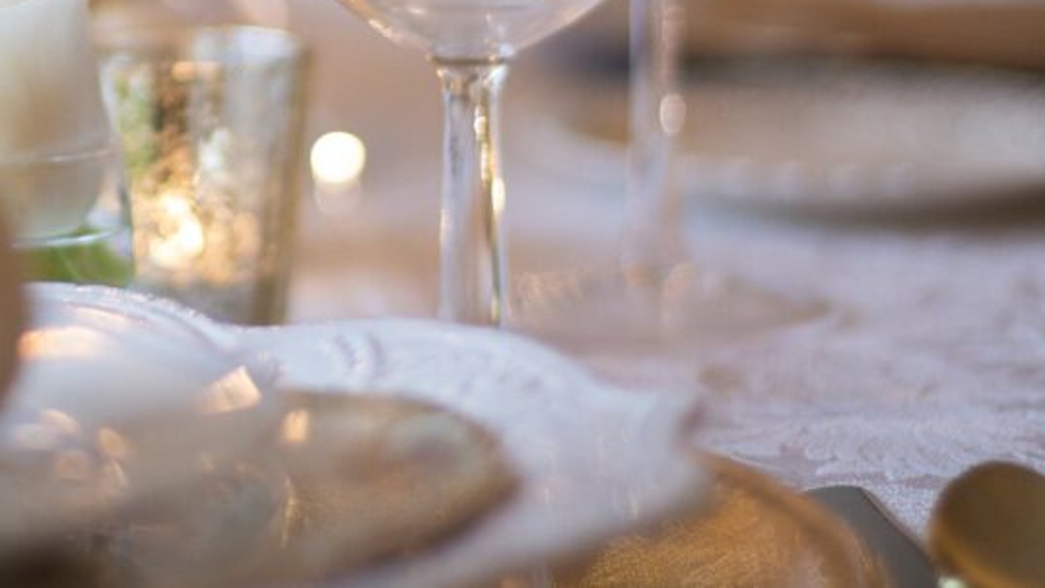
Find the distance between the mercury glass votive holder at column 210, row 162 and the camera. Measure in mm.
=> 720
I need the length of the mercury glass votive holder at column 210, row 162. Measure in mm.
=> 63
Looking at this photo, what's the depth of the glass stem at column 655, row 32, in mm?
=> 801
